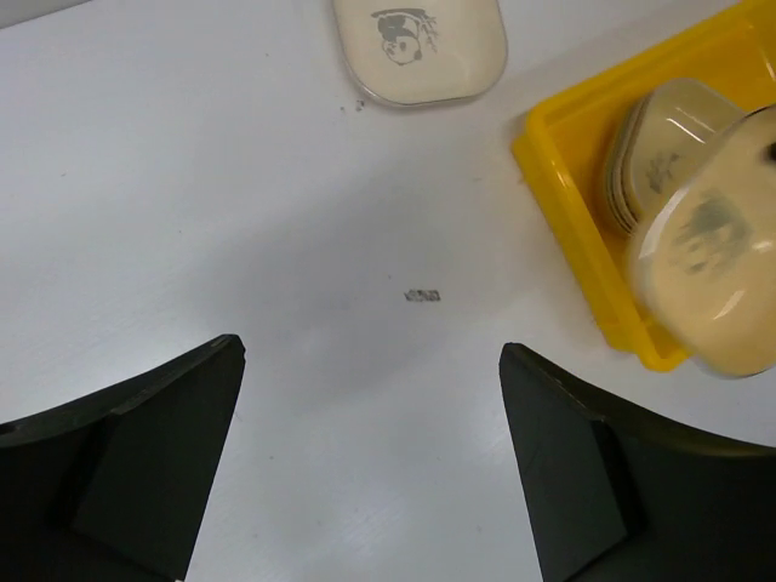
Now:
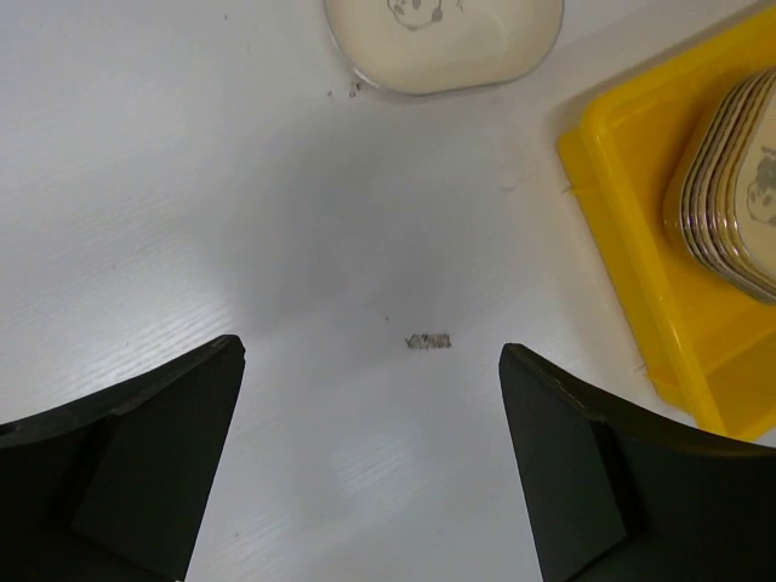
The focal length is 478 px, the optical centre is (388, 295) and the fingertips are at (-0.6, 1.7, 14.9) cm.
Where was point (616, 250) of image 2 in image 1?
[562, 221]
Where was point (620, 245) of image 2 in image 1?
[564, 216]
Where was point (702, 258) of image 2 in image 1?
[624, 225]
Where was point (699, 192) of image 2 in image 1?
[615, 176]
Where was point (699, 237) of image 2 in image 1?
[619, 208]
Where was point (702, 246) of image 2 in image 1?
[623, 216]
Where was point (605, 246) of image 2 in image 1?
[554, 221]
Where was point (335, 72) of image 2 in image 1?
[345, 94]
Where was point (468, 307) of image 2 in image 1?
[452, 269]
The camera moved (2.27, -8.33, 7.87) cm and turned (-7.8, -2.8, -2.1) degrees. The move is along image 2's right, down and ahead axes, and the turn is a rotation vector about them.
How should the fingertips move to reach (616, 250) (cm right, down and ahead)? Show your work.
Match in image 1: (562, 221)
Lens distortion: small
With the camera's turn undone = (562, 221) rotated by (7.8, 2.8, 2.1) degrees = (599, 158)
Shift in y = 158 − 250 = -92 px
Pixels from centre = 158 − 295 = -137 px
Depth = (focal length × move down − pixels from centre × move ahead) / shift = (478 × (-8.33) − (-137) × 7.87) / (-92) = (-3981.74 − (-1078.19)) / (-92) = -2903.55 / (-92) = 31.6 cm
Right of the camera ≈ 15.2 cm
Down from the camera ≈ -3.0 cm
From the fingertips = (right, down, depth) − fingertips = (15.2, -3.0, 31.6) − (-0.6, 1.7, 14.9) = (15.8, -4.7, 16.7) cm
Would closing now pinch that exact spot? no
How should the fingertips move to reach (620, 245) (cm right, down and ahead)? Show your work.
Match in image 1: (564, 216)
Lens distortion: small
With the camera's turn undone = (564, 216) rotated by (7.8, 2.8, 2.1) degrees = (601, 152)
Shift in y = 152 − 245 = -93 px
Pixels from centre = 152 − 295 = -143 px
Depth = (focal length × move down − pixels from centre × move ahead) / shift = (478 × (-8.33) − (-143) × 7.87) / (-93) = (-3981.74 − (-1125.41)) / (-93) = -2856.33 / (-93) = 30.7 cm
Right of the camera = (x − centre x) × depth / focal length = (620 − 388) × 30.7 / 478 = 14.9 cm
Down from the camera = (y − centre y) × depth / focal length = (245 − 295) × 30.7 / 478 = -3.2 cm
From the fingertips = (right, down, depth) − fingertips = (14.9, -3.2, 30.7) − (-0.6, 1.7, 14.9) = (15.5, -4.9, 15.8) cm
Would closing now pinch that exact spot? no
